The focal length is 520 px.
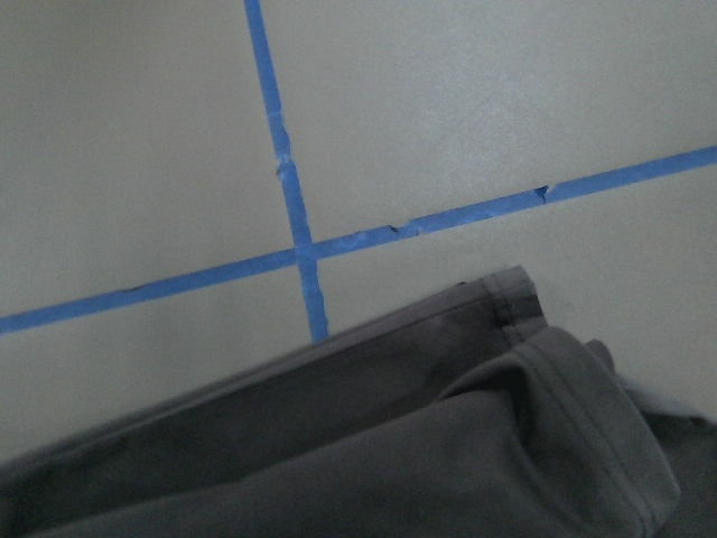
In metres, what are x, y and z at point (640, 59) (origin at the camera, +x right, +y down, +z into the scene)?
(0.162, -0.120, 0.298)

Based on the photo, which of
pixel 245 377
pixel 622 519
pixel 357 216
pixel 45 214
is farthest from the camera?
pixel 45 214

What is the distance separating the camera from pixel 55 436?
0.252 m

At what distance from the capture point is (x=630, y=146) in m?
0.279

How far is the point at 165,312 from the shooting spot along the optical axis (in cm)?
27.1

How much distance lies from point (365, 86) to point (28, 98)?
0.219m

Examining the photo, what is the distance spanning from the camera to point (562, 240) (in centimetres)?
26.3

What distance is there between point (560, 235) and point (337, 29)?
0.621 ft

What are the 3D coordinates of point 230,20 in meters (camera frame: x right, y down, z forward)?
(-0.085, -0.162, 0.340)

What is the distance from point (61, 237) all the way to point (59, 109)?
0.092m

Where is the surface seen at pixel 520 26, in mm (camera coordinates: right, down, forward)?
(98, -147, 315)

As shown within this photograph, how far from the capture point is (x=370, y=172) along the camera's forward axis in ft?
0.946

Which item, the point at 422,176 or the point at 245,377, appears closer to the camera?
the point at 245,377

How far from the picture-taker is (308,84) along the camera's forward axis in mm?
315

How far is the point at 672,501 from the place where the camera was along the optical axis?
0.693ft

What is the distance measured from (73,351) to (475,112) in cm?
25.3

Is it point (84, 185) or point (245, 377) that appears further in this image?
point (84, 185)

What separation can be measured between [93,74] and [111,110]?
3.5cm

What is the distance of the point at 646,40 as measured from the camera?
0.302m

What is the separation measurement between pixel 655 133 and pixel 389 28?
0.550 ft

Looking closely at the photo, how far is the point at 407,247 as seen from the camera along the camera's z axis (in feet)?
0.886

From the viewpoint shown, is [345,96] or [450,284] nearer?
[450,284]

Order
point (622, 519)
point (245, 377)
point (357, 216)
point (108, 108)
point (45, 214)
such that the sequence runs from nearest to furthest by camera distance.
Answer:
1. point (622, 519)
2. point (245, 377)
3. point (357, 216)
4. point (45, 214)
5. point (108, 108)
